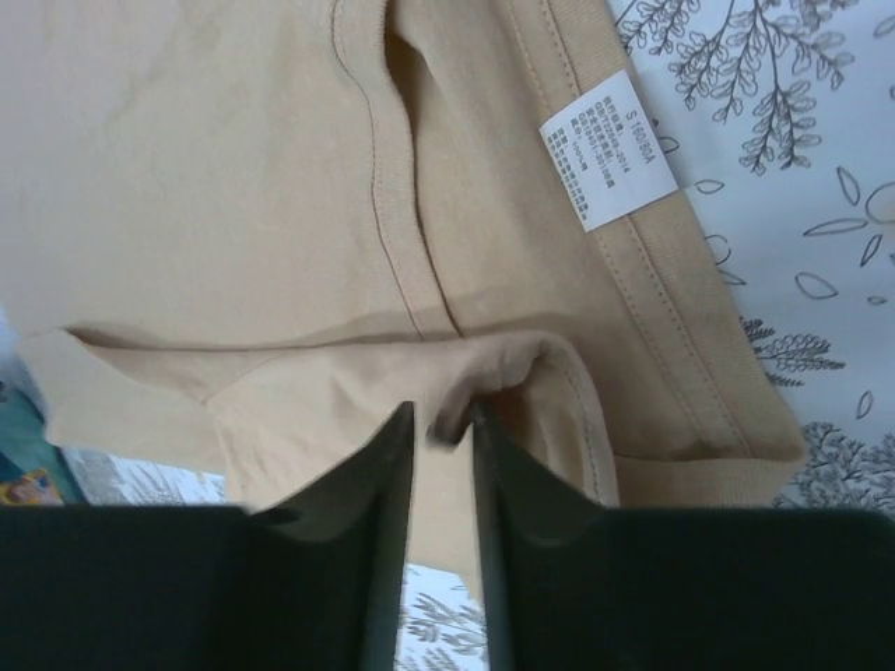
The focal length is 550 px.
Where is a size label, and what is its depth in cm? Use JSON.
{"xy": [609, 147], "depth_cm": 14.5}
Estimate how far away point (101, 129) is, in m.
0.299
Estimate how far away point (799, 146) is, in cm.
12.0
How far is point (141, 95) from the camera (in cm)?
26.4
